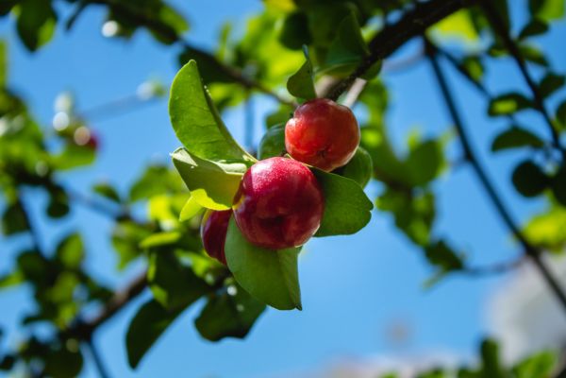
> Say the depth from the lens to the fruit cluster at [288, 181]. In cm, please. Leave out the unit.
20.6
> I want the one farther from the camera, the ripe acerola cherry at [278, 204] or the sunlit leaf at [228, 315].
sunlit leaf
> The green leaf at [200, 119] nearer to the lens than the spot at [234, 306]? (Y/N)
Y
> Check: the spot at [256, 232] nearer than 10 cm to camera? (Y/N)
N
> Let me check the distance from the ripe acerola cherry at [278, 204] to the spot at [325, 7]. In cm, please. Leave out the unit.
11.7
